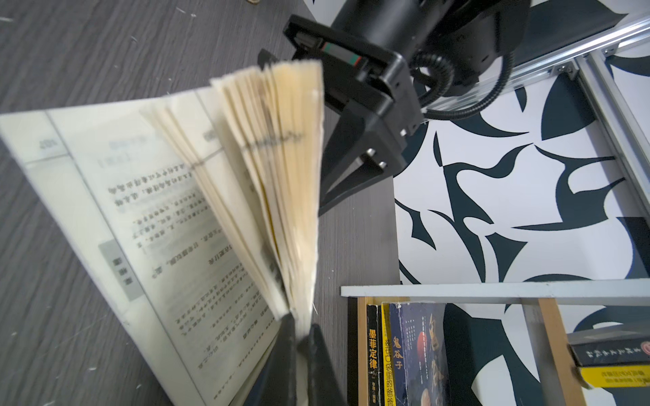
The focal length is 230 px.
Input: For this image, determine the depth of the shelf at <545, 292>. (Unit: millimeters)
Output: about 188 millimeters
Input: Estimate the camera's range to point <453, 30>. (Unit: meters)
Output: about 0.157 meters
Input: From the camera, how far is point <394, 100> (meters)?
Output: about 0.121 meters
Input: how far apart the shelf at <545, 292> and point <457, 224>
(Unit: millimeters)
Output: about 371 millimeters
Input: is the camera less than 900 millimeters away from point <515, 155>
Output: yes
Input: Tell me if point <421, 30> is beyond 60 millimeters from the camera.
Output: yes
